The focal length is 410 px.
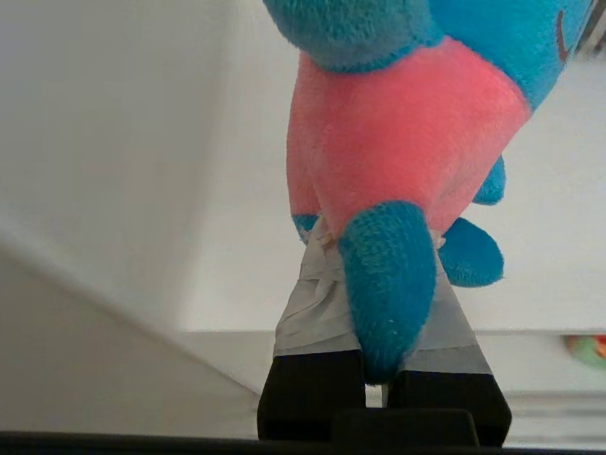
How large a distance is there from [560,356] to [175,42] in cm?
78.1

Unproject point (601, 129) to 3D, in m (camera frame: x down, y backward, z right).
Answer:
(-0.098, -0.393, 0.297)

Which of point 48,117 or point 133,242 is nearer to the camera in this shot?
point 48,117

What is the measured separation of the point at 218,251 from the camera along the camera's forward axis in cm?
35.6

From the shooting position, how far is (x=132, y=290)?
261mm

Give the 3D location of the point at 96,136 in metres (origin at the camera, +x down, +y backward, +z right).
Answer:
(-0.047, -0.218, -0.107)

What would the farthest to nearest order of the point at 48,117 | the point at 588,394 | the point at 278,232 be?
the point at 588,394 > the point at 278,232 > the point at 48,117

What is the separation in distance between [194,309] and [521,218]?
290mm

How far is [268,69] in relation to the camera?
1.509ft

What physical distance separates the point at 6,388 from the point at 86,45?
0.527ft

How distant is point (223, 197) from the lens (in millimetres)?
381

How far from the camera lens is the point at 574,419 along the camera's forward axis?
0.67 meters

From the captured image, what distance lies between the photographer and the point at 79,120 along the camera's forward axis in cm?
20.5

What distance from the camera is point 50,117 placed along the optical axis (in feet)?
0.62

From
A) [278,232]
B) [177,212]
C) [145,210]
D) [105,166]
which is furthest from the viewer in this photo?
[278,232]

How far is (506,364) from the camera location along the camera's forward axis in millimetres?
709

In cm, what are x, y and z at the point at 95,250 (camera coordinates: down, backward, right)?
(1.2, -22.5, -11.1)

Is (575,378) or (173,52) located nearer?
(173,52)

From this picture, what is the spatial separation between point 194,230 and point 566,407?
70.9 cm

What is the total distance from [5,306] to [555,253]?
0.37m

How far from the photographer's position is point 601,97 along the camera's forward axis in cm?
41.2

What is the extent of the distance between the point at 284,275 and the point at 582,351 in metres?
0.66

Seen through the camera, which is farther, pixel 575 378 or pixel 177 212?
pixel 575 378
